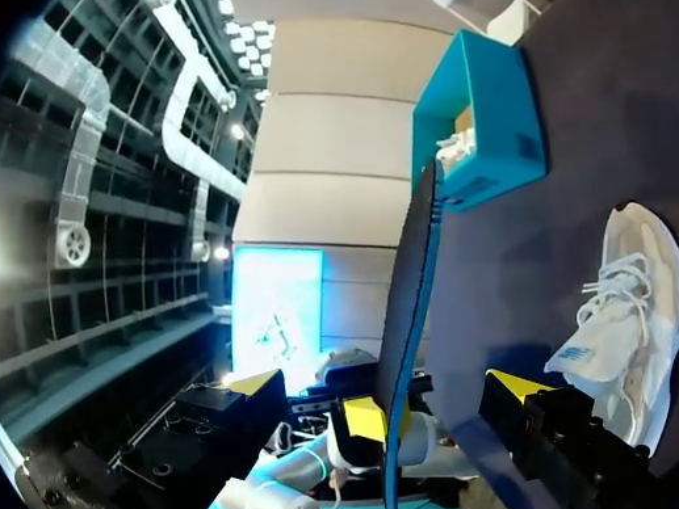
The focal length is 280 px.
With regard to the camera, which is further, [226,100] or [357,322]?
[226,100]

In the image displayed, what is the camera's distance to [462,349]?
24.89 inches

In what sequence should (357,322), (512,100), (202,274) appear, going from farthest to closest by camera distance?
1. (202,274)
2. (357,322)
3. (512,100)

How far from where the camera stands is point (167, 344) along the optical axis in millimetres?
4724

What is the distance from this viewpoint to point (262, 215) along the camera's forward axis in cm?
206.2

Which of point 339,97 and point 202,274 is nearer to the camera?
point 339,97

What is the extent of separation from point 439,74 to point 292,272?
1.560m

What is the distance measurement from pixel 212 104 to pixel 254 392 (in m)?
6.783

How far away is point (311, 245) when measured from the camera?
1988mm

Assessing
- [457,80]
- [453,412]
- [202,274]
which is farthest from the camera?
[202,274]

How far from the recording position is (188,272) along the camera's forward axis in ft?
19.347

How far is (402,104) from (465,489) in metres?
3.586

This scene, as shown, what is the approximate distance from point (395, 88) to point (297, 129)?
974 mm

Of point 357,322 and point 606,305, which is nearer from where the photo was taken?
point 606,305

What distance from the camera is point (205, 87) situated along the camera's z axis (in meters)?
4.432

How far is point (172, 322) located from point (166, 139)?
3.813 m

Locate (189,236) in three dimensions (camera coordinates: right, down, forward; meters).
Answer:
(-3.330, -0.434, 5.477)

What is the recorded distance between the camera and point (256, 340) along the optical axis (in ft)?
5.943

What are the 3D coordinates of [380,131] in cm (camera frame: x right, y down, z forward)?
(32.6, -109.4, 226.7)

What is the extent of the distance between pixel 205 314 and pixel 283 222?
5.129m

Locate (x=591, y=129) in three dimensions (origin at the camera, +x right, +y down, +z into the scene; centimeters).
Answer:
(33.4, -18.8, 23.1)

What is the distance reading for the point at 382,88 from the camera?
221.9 cm

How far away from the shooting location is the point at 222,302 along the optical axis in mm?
6275
